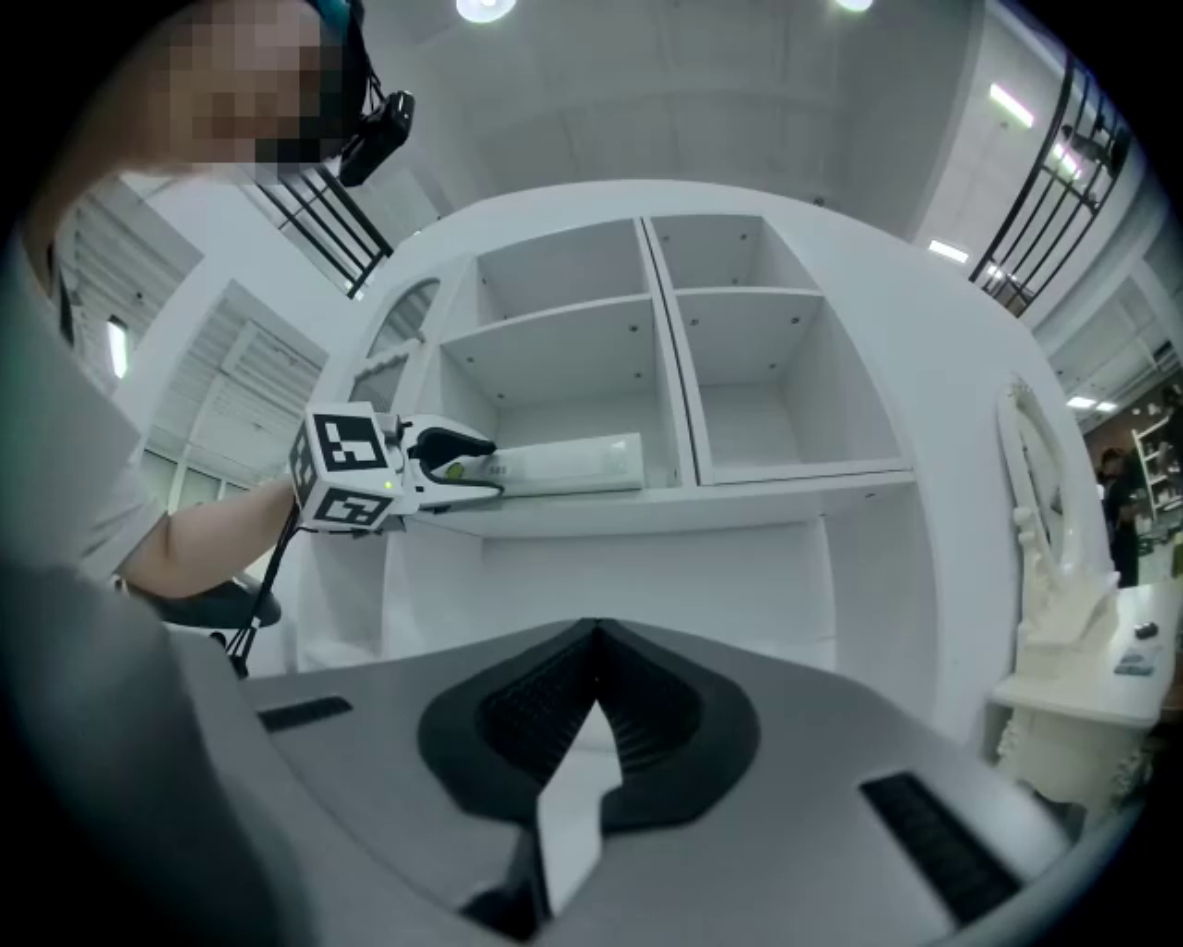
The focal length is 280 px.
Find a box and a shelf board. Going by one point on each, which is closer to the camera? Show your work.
Box: at (577, 459), depth ≈ 30.0 cm
Shelf board: at (779, 494), depth ≈ 26.5 cm
Depths: 26.5 < 30.0
Answer: shelf board
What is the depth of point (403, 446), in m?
0.24
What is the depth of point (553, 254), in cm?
56.5
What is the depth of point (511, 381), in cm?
56.7
